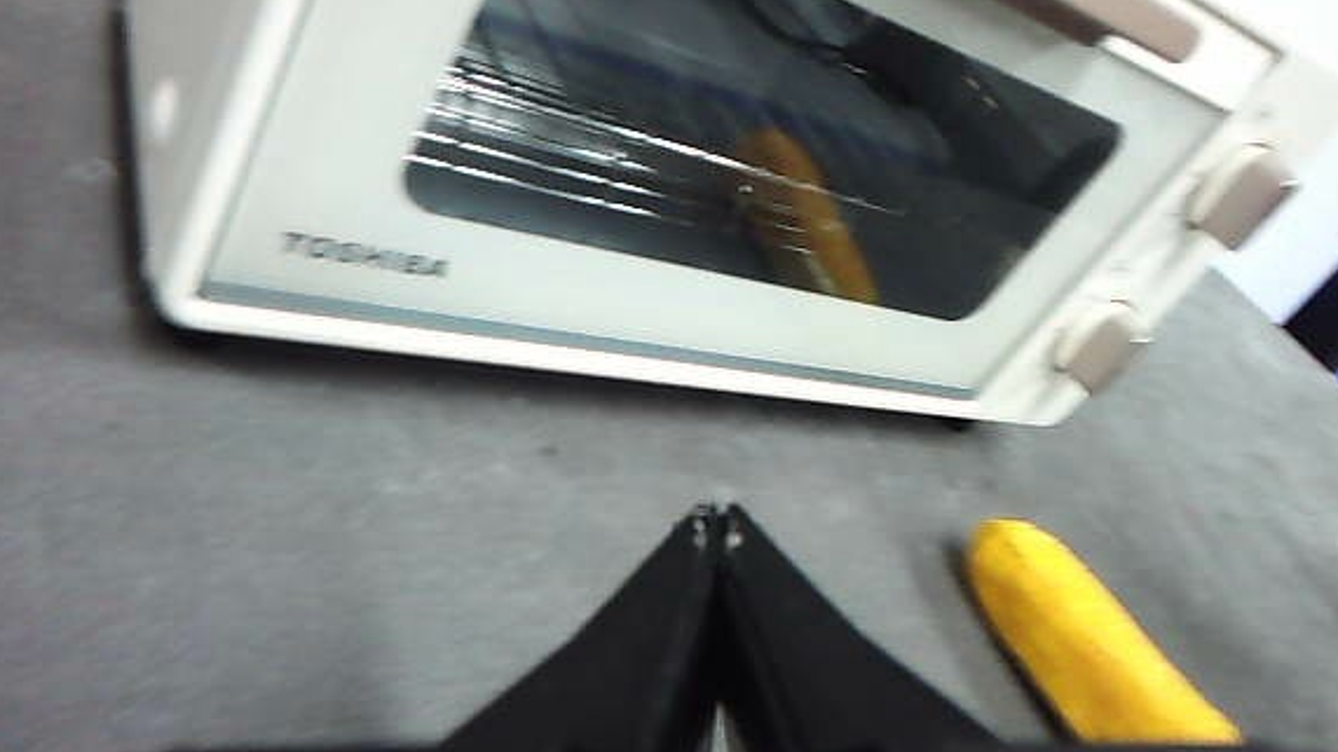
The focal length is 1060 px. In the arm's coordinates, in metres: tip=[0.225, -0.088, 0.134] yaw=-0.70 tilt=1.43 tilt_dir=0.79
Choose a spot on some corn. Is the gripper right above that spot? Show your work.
Corn: pixel (1090, 633)
Going straight down, the gripper lands: below the image
Offset right in the image ≈ 0.189 m
Offset up in the image ≈ 0.161 m
Image right, in the arm's axes = (cos(yaw), sin(yaw)) = (cos(-0.70), sin(-0.70)) = (0.765, -0.644)
Image up, in the arm's axes = (-sin(yaw), cos(yaw)) = (0.644, 0.765)
Move = offset right × image right + offset up × image up = 0.189 × (0.765, -0.644) + 0.161 × (0.644, 0.765) = (0.248, 0.001) m
Goal = tip + move = (0.225, -0.088) + (0.248, 0.001) = (0.473, -0.087) m
Length of the move = √(0.248² + 0.001²) = 0.248 m
Lined up (within 0.02 m)? 0.248 ≥ 0.02, so no
